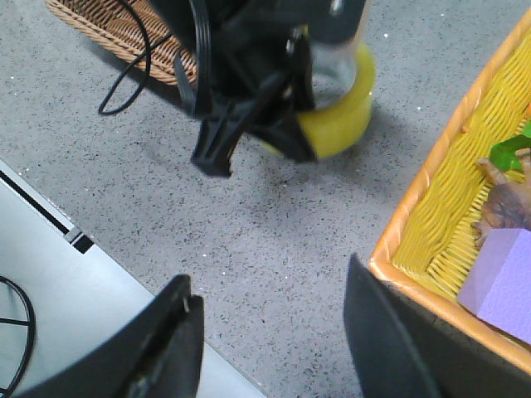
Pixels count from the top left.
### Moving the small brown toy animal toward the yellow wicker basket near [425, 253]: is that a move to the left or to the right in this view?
left

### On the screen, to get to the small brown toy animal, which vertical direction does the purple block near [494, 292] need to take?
up

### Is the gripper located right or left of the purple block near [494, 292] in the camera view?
left

